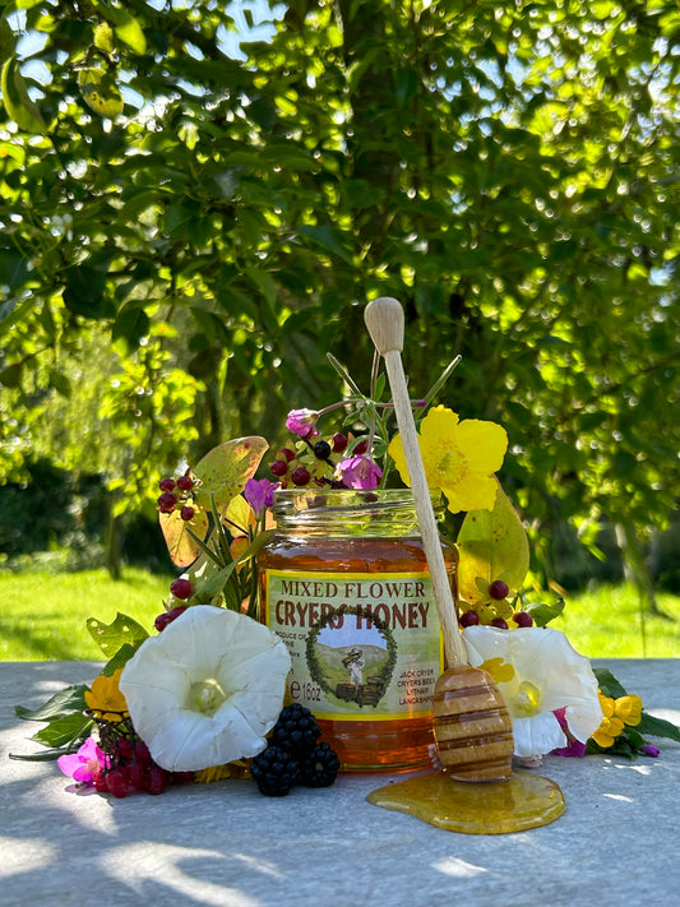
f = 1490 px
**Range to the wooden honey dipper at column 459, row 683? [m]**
Roughly 0.539 meters

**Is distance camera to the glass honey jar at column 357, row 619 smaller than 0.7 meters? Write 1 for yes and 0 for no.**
1

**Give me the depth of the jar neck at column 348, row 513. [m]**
Roughly 0.559 meters

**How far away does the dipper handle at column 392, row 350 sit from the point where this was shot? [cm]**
Roughly 55.5 centimeters

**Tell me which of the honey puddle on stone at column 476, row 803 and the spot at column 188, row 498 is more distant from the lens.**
The spot at column 188, row 498

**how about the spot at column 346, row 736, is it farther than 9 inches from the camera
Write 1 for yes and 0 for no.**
1

